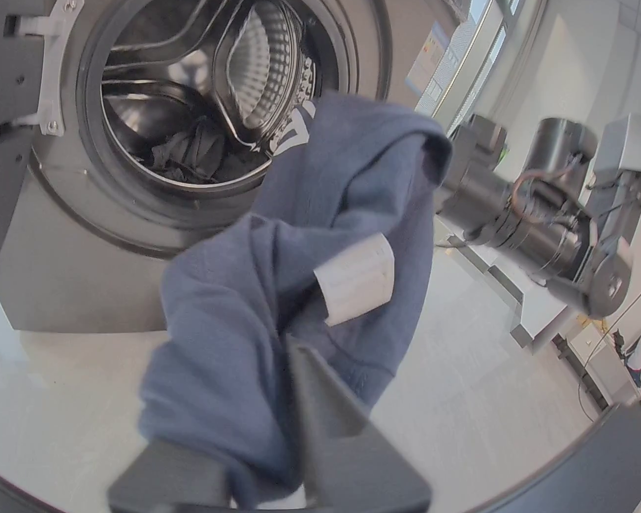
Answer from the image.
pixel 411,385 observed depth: 76.4cm
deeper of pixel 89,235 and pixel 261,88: pixel 261,88
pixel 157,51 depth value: 30.2cm
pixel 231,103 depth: 47.0cm
